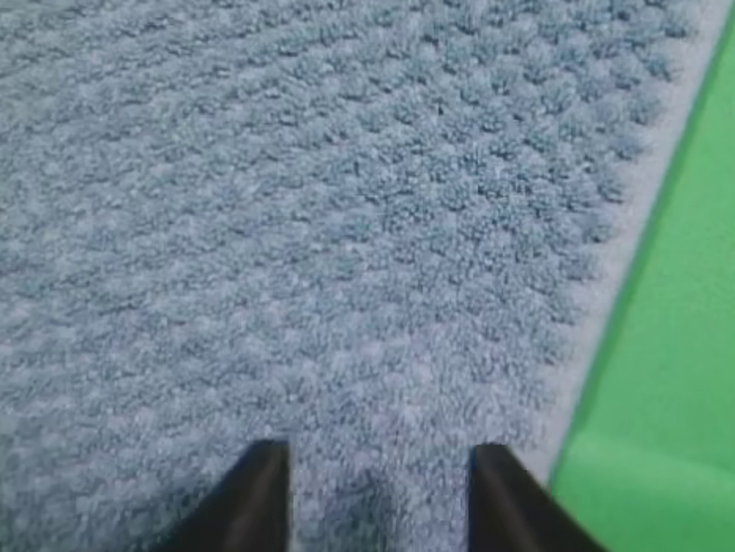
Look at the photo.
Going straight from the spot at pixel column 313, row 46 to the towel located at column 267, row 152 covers 26 mm.
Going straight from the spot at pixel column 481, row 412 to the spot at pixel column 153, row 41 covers 110 mm.
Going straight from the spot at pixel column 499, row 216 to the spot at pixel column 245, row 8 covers 73 mm.
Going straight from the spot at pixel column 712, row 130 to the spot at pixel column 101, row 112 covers 133 mm.
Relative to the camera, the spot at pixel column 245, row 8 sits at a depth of 175 mm.
